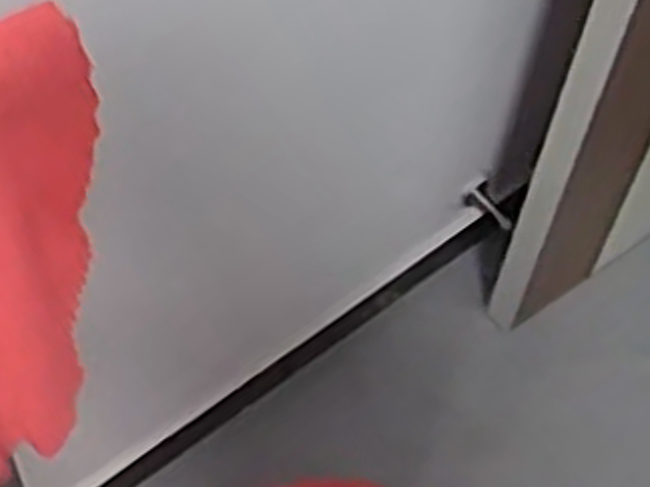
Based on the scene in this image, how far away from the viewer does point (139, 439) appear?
4.900 feet

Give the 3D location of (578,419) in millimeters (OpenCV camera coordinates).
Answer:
(336, 232, 1635)

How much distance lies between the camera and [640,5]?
122.8cm

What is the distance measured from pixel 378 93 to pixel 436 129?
8.9 cm

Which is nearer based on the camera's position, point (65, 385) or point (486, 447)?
point (65, 385)

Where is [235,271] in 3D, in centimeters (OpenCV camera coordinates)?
(-11.5, 3.5, 153.8)

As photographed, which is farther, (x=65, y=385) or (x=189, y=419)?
(x=189, y=419)

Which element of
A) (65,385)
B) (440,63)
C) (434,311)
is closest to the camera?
(65,385)

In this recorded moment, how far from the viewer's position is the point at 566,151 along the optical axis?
1417 millimetres

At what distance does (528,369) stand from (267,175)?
44.0 cm

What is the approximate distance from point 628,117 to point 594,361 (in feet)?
1.225

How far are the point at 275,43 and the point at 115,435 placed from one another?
0.526m

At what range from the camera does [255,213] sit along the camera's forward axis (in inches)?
60.36

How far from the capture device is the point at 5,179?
0.425 meters

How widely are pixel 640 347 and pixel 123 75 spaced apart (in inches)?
30.19

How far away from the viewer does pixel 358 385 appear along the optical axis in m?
1.618

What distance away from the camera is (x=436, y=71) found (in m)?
1.474

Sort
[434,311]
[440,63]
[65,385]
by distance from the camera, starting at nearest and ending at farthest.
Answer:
1. [65,385]
2. [440,63]
3. [434,311]

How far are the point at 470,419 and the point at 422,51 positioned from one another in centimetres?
50.8

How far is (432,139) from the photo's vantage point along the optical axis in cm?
153.4

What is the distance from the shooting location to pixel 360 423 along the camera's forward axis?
1.615 metres

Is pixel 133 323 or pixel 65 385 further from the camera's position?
pixel 133 323

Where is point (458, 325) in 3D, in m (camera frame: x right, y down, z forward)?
(0.178, 0.109, 1.633)
